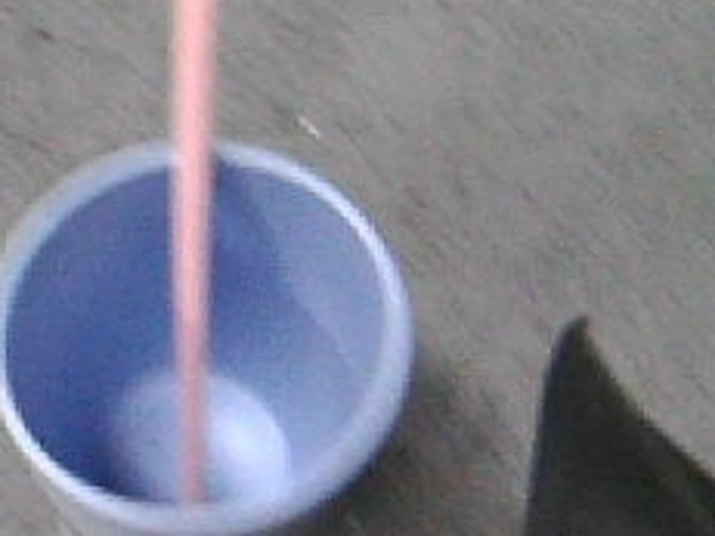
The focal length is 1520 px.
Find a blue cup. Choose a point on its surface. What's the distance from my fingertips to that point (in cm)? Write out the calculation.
Where the fingertips would meet: pixel (221, 513), depth ≈ 11.7 cm
Blue cup: pixel (311, 314), depth ≈ 33.0 cm
Forward = object depth − fingertip depth = 33.0 − 11.7 = 21.3 cm
Right of the fingertips ≈ 2.5 cm
Down from the fingertips ≈ 1.6 cm
Total distance = √(forward² + right² + down²) = √(21.3² + 2.5² + 1.6²) = 21.5 cm
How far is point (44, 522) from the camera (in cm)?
37.1
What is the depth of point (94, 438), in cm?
36.4
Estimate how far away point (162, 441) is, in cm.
37.5
